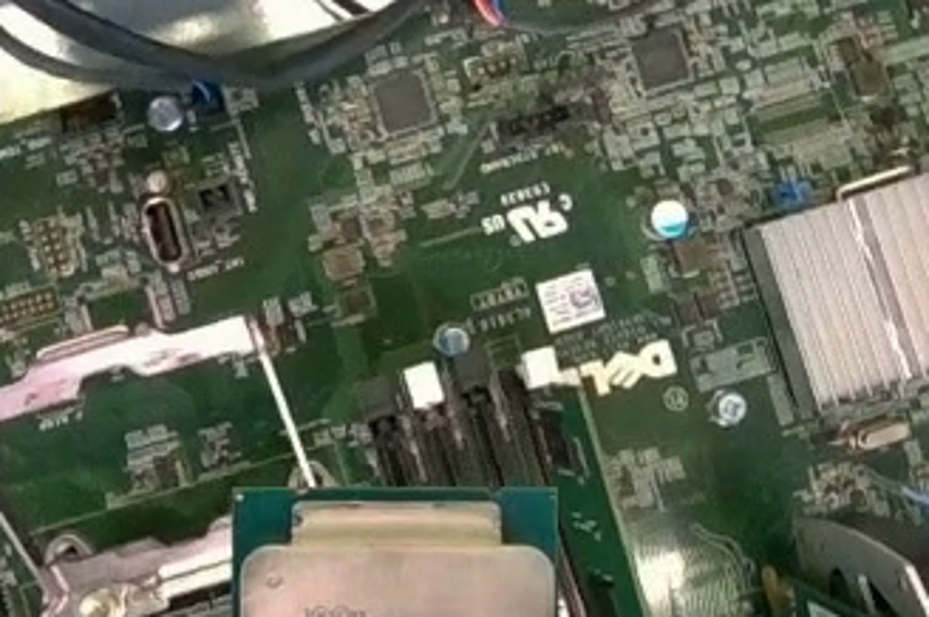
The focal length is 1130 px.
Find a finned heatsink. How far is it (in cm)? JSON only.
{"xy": [876, 281], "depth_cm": 23.9}
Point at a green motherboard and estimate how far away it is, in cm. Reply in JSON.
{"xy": [491, 196], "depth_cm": 25.1}
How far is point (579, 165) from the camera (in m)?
0.251
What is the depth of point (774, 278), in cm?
24.2
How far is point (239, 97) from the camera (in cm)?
25.3
